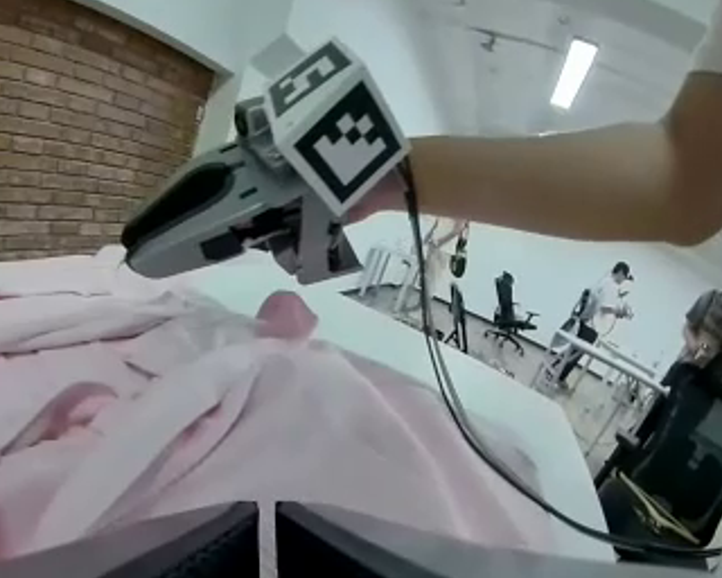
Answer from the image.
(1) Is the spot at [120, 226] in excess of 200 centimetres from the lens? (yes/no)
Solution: no
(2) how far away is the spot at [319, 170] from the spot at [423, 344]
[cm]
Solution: 41.2
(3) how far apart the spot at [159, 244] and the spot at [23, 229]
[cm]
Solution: 123.4
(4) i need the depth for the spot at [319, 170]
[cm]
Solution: 18.8
